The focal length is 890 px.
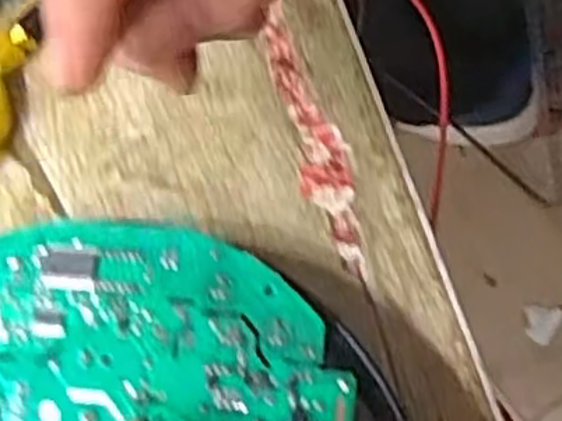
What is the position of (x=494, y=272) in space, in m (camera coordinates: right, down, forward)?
(0.195, 0.056, 0.814)

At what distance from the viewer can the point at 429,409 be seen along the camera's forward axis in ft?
1.052

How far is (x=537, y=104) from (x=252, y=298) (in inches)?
23.01

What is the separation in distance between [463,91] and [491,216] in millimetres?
144

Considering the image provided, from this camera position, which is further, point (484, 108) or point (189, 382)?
point (484, 108)

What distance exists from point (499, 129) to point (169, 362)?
1.935 ft

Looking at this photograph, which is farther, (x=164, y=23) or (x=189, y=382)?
(x=189, y=382)

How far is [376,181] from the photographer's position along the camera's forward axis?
34.6cm

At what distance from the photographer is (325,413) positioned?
28.6cm

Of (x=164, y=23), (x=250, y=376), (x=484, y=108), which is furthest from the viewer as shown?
(x=484, y=108)

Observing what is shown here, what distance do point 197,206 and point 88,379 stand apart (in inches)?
3.24

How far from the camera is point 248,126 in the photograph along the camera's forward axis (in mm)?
354

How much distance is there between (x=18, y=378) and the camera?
298 mm

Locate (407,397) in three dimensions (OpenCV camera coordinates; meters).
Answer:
(0.045, 0.066, 0.323)

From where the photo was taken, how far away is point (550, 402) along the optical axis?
0.769 m

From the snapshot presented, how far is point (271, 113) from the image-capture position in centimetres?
35.4

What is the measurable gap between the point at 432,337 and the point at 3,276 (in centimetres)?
15.1

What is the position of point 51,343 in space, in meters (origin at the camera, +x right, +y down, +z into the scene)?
(-0.074, 0.042, 0.299)

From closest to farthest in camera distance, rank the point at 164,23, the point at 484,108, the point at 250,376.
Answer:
the point at 164,23 < the point at 250,376 < the point at 484,108

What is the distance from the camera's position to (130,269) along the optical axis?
0.300 m

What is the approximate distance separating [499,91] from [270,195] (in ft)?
1.523

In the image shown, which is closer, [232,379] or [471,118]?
[232,379]

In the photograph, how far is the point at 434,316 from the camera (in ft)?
1.082
